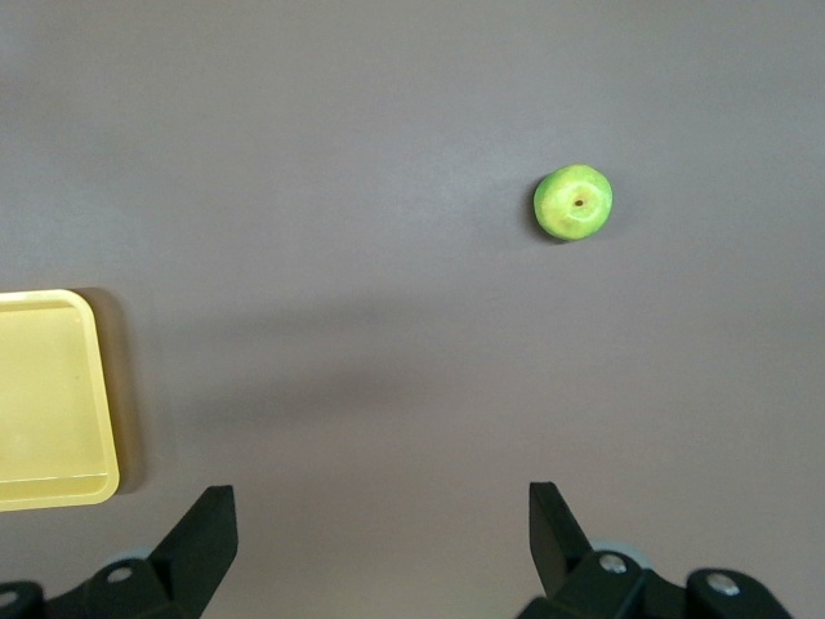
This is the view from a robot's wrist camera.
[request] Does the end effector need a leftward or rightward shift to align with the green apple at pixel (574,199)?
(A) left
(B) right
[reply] B
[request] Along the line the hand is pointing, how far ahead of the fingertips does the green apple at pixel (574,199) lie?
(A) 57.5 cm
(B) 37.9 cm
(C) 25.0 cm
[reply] B
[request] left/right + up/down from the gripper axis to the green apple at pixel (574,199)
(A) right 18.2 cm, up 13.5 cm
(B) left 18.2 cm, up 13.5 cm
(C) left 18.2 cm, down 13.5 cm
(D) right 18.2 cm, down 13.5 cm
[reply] A
